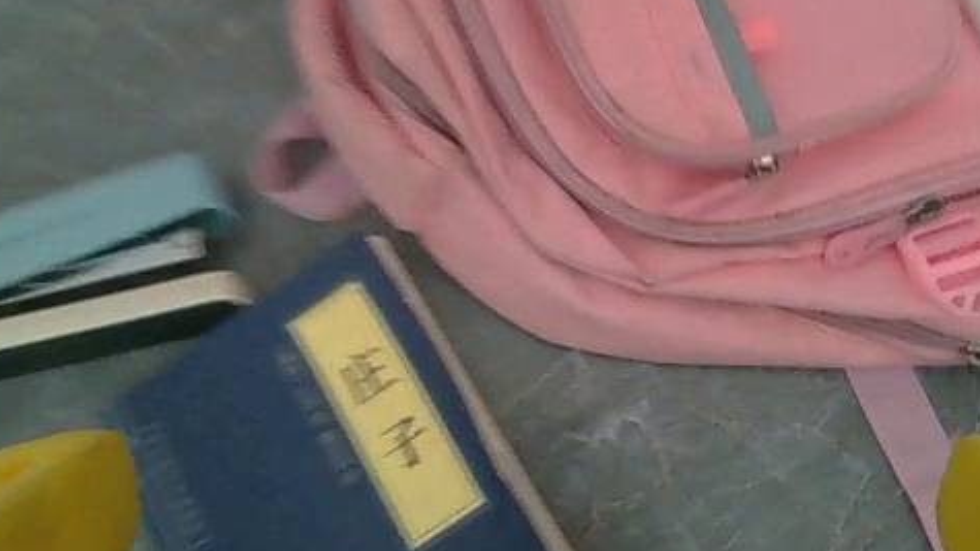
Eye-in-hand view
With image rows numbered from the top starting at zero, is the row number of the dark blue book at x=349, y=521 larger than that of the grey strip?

yes

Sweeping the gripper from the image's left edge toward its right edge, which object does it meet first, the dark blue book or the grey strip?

the dark blue book

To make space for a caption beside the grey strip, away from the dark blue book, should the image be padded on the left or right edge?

right

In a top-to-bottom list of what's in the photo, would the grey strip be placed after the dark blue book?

no

